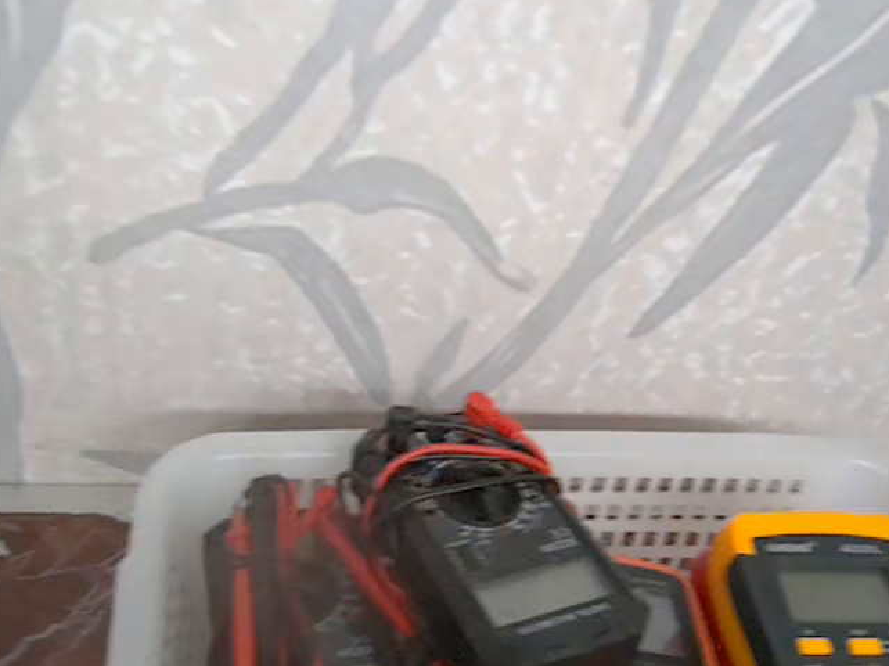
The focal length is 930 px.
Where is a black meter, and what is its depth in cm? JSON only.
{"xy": [525, 607], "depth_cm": 30.3}
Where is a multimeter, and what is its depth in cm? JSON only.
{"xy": [820, 590], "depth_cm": 32.9}
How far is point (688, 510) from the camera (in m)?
0.43
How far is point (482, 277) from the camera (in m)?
0.47
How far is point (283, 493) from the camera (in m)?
0.36
